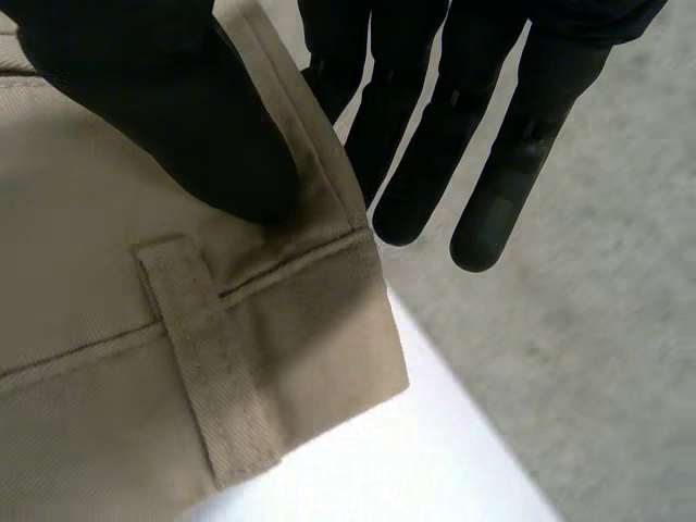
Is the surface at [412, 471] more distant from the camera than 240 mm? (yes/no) yes
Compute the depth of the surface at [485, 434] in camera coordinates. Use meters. 0.541 m
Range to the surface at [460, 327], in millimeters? 579 mm
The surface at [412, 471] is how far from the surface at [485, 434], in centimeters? 23.6 cm
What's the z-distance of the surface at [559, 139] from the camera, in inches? 20.3 in
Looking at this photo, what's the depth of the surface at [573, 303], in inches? 20.7 in
